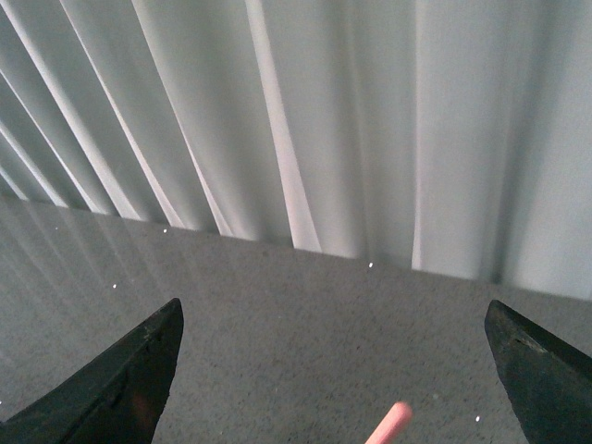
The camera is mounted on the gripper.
camera-to-spot at (x=308, y=60) distance: 16 in
viewer distance to the spot at (x=395, y=324): 18 in
measured depth of the spot at (x=330, y=359): 17 in
measured depth of the spot at (x=311, y=354): 17 in
3D distance between the spot at (x=308, y=60) and the spot at (x=330, y=359): 13 in
the spot at (x=174, y=406) distance from lens: 16 in
